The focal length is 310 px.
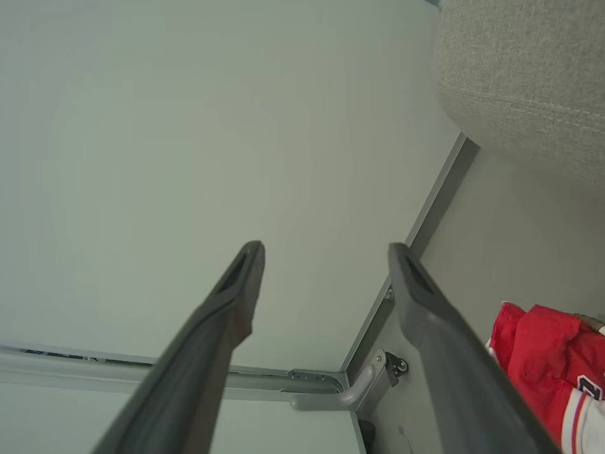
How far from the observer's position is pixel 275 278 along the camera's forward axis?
0.772 m

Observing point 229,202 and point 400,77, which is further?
point 229,202

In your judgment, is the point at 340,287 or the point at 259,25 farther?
the point at 340,287

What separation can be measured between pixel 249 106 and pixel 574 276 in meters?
0.609

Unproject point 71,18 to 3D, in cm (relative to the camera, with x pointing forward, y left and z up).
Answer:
(49.0, 37.0, 33.5)

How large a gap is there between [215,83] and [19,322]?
28.18 inches

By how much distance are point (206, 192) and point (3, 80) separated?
0.379 meters

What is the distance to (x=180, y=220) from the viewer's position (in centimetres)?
67.5

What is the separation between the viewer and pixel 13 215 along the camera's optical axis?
616mm

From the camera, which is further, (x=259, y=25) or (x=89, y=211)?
(x=89, y=211)

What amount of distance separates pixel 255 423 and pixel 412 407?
375 mm

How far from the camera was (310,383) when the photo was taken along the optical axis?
932mm

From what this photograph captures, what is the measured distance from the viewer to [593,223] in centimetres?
42.9

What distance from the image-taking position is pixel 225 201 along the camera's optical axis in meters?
0.667

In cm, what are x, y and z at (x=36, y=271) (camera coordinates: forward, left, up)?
(67.5, 57.4, -9.6)

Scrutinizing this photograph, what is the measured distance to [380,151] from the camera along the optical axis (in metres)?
0.653

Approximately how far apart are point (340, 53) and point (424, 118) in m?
0.218

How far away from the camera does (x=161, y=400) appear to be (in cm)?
6.0

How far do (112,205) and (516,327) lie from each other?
70.5cm

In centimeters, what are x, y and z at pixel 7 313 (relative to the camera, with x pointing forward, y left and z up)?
(70.9, 67.4, -19.8)

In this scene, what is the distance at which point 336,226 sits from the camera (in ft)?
2.378

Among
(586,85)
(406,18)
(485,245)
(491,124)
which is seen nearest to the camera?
(586,85)

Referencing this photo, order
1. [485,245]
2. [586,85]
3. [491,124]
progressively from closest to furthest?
[586,85], [491,124], [485,245]
